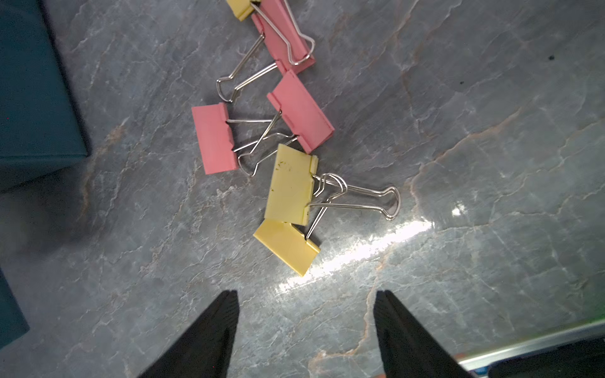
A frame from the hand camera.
Measure the sideways offset of the binder clips located at (289, 185) from the jaws. Measured left/right from the fingertips, the binder clips located at (289, 185) sits 1.2 centimetres to the left.
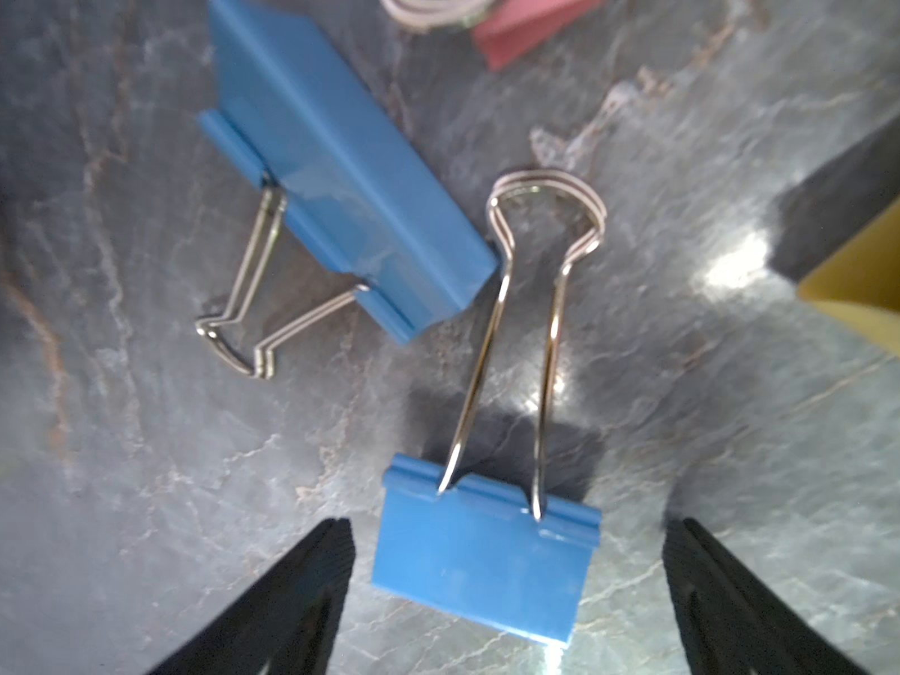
Measure the sideways offset of the blue binder clip located at (481, 566) from the jaws. Measured left/right from the fingertips, the blue binder clip located at (481, 566) sits 0.6 centimetres to the left.
